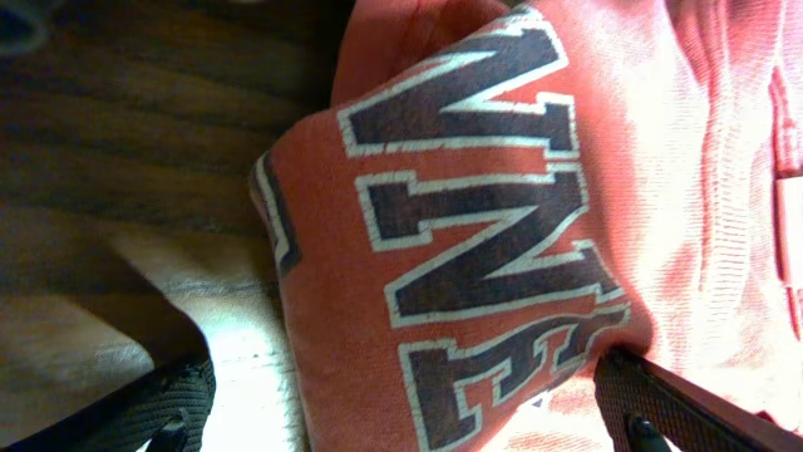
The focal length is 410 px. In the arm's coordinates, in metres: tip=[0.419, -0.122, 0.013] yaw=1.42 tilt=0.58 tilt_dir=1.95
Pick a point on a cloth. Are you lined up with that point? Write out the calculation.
Cloth: pixel (517, 202)
Where the gripper would land: (400, 371)
Error right in the picture ≈ 0.014 m
Error up in the picture ≈ 0.042 m
Picture right, in the arm's axes = (cos(yaw), sin(yaw)) = (cos(1.42), sin(1.42)) = (0.150, 0.989)
Picture up, in the arm's axes = (-sin(yaw), cos(yaw)) = (-0.989, 0.150)
Move = error right * picture right + error up * picture up = 0.014 * (0.150, 0.989) + 0.042 * (-0.989, 0.150) = (-0.039, 0.020) m
Target = tip + move = (0.419, -0.122) + (-0.039, 0.020) = (0.380, -0.102) m
Length of the move = sqrt((-0.039)^2 + 0.020^2) = 0.044 m
Lined up (within 0.02 m)? 0.044 >= 0.02, so no
